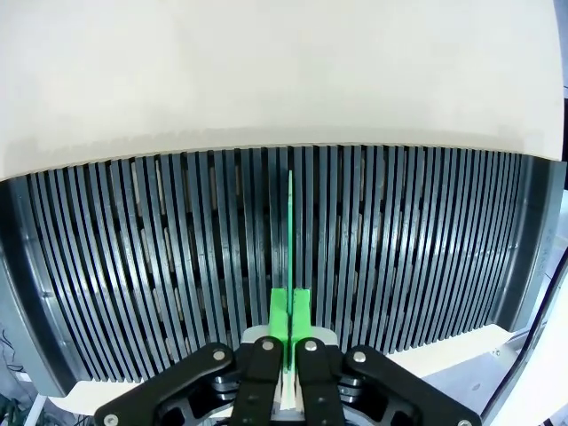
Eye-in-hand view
The surface at (x=174, y=53) is at a depth of 175mm.
Measured from the camera, the surface at (x=185, y=128) is 193mm away.
The distance from the camera to the surface at (x=322, y=212) is 203mm.
